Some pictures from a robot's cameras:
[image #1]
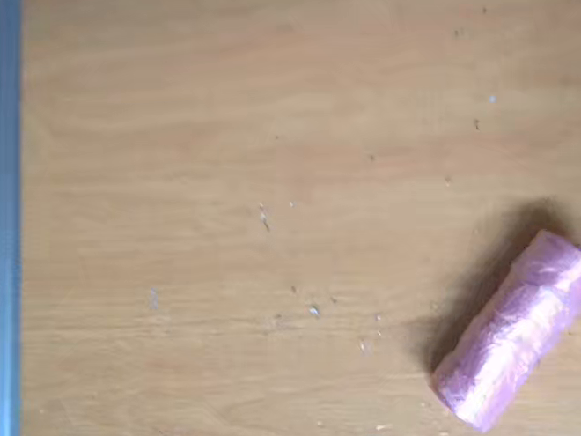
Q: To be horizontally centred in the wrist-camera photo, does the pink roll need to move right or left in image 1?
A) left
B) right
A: A
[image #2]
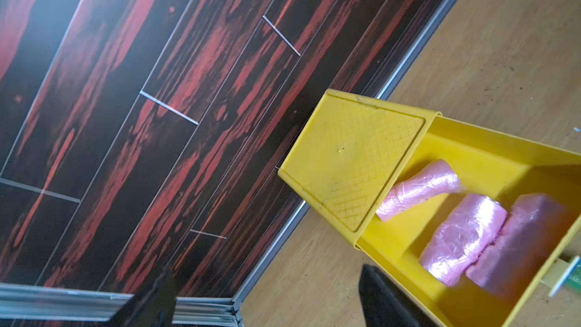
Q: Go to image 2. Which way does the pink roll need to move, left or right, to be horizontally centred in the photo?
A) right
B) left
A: B
